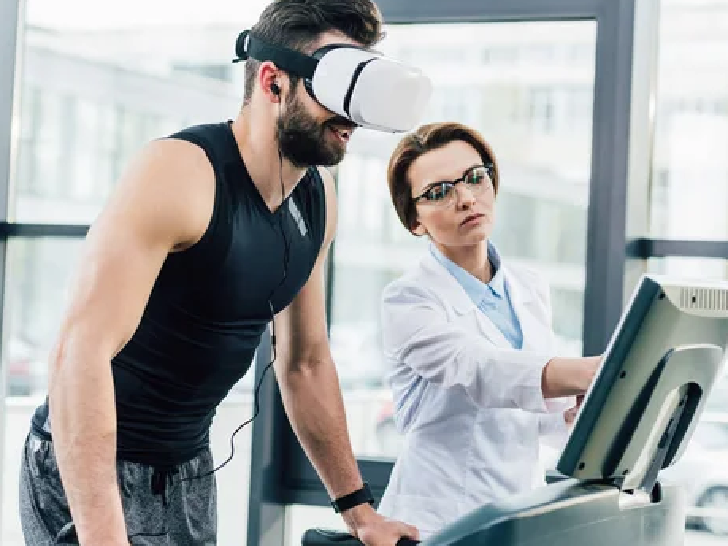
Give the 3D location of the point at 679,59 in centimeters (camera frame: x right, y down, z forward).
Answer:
(78, -53, 304)

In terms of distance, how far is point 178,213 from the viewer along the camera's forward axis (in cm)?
172

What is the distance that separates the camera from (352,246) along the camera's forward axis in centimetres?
331

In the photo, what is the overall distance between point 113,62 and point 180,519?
6.39ft

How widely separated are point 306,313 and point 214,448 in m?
1.41

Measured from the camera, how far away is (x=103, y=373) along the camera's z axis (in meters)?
1.61

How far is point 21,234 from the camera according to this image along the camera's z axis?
362 centimetres

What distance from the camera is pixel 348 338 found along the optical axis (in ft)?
10.9

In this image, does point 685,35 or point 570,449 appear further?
point 685,35

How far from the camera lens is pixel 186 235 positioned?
1.75 meters

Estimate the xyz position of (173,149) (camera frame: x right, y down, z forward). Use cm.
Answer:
(-27, -18, 178)

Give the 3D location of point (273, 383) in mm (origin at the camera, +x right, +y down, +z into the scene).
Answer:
(-237, 289, 3267)

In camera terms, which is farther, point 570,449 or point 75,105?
point 75,105

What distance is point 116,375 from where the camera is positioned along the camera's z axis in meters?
1.94

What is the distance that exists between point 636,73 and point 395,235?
0.75 meters

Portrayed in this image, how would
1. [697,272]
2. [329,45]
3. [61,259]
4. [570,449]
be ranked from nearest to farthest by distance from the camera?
[570,449], [329,45], [697,272], [61,259]

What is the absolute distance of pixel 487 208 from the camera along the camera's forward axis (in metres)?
2.23

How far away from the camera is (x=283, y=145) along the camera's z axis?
1.87 metres

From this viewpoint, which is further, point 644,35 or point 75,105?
point 75,105

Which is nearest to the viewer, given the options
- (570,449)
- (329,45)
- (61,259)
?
(570,449)

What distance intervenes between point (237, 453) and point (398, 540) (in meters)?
1.56

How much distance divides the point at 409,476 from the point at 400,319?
0.92ft

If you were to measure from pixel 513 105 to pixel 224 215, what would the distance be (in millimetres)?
1525
